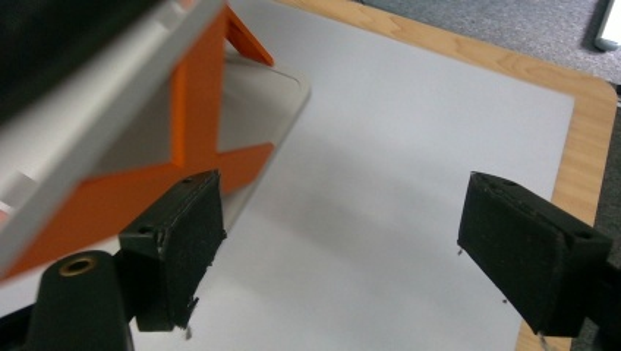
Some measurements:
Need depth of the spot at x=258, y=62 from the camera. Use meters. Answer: 0.327
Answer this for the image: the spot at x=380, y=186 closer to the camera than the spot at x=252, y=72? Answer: yes
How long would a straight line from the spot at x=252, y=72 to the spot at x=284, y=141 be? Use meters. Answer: 0.083
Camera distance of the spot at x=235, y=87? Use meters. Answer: 0.317
